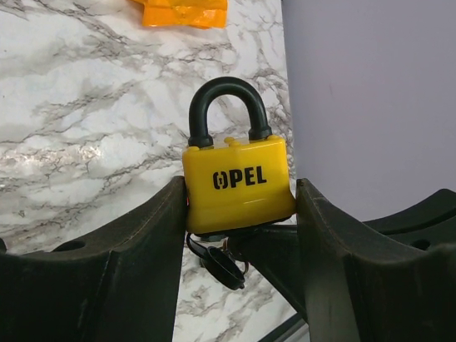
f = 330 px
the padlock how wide roughly 4.3cm
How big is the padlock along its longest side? Best guess, 6.3cm.
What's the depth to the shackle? About 13.8cm from the camera.
